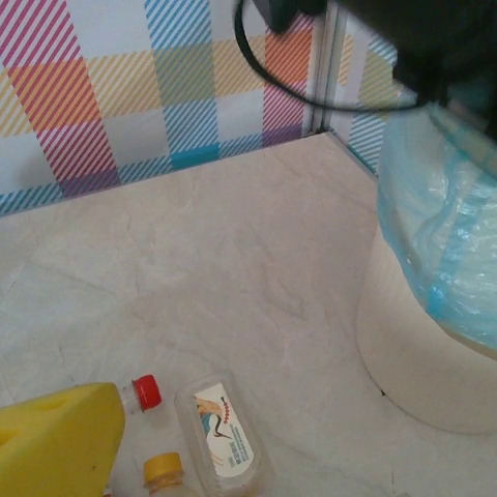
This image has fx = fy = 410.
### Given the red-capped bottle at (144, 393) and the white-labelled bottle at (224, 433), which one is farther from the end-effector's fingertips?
the red-capped bottle

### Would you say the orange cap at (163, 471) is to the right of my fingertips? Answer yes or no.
no

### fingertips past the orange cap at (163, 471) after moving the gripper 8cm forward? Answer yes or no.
no

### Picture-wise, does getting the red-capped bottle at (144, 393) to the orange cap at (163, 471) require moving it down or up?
down

